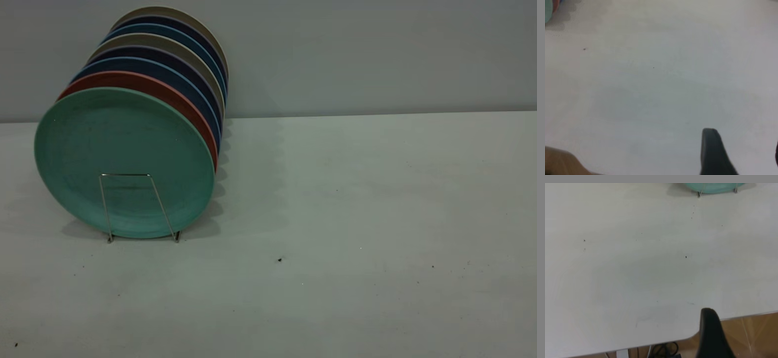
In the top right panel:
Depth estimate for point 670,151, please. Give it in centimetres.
The depth of point 670,151 is 42.8 cm.
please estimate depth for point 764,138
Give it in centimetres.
Point 764,138 is at a depth of 45.0 cm.
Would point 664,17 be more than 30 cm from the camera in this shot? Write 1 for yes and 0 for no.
1
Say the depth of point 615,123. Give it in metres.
Point 615,123 has a depth from the camera of 0.453 m.
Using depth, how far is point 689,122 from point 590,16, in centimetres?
The estimated distance from point 590,16 to point 689,122 is 39.6 cm.
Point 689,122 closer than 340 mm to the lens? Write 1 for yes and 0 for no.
0
